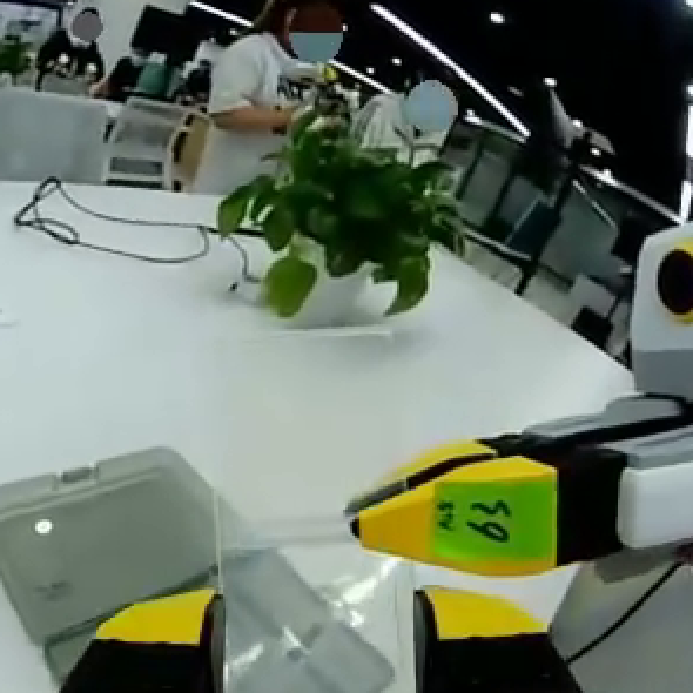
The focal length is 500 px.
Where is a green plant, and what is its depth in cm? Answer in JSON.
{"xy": [374, 212], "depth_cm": 60.7}
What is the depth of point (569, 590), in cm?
43.3
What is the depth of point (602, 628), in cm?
31.5
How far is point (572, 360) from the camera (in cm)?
123.7
